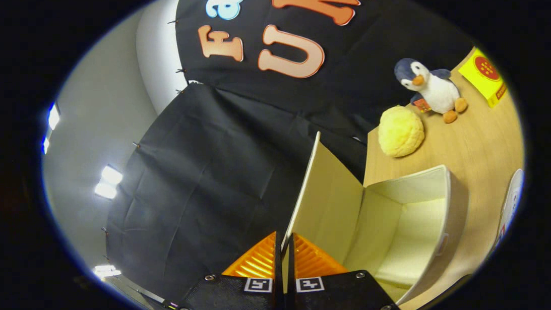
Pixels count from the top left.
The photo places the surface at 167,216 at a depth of 29 inches.
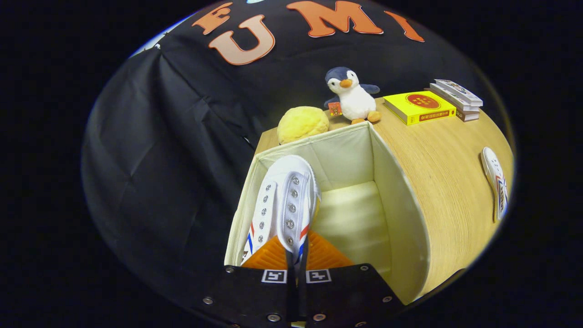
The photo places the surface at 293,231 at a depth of 5 inches.
